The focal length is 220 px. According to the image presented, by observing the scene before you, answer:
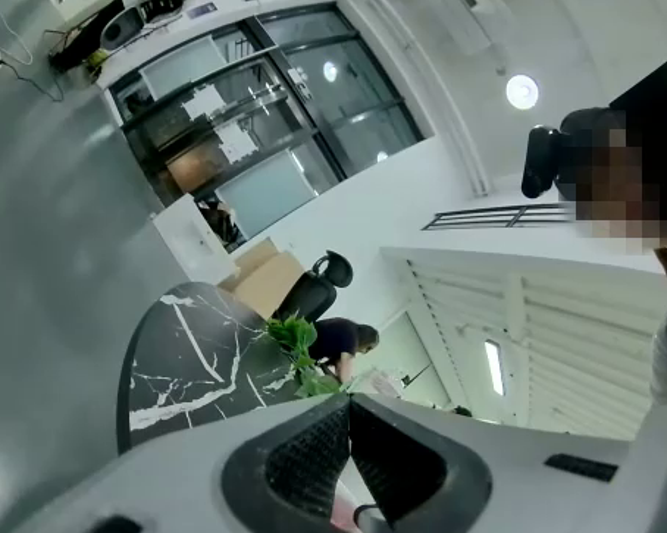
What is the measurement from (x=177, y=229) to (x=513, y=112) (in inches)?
200.60

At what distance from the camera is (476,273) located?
237.9 cm

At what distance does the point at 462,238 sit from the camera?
2.21 metres

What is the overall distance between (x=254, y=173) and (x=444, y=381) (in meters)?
5.67

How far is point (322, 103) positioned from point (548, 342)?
4.66 m

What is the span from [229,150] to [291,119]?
1058 millimetres

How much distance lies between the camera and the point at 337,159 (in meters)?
3.41

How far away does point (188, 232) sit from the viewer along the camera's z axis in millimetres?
2251

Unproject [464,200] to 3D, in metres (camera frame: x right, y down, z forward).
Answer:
(2.618, -1.380, 3.999)

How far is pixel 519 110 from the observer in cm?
251.8

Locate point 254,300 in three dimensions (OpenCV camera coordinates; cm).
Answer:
(-98.6, 41.3, 269.2)

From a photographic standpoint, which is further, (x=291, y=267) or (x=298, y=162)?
(x=298, y=162)

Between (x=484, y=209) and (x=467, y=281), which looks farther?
(x=484, y=209)

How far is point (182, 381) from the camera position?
0.485ft

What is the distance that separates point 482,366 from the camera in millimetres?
3254

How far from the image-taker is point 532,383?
221.4 cm

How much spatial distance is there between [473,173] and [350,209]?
2599mm

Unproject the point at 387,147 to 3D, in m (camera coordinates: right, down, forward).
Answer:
(0.943, -2.181, 3.757)

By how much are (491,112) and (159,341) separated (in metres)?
4.88

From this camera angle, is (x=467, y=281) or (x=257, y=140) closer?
(x=467, y=281)

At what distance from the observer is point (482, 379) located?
137.29 inches
